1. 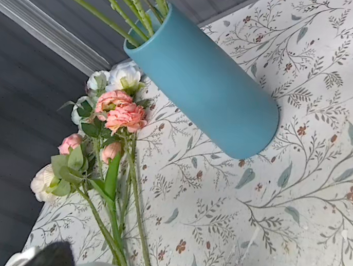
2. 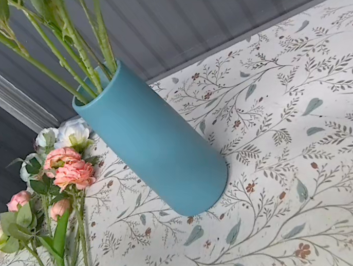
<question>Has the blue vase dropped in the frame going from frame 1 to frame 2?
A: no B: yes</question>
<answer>B</answer>
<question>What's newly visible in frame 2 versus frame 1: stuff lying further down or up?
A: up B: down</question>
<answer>A</answer>
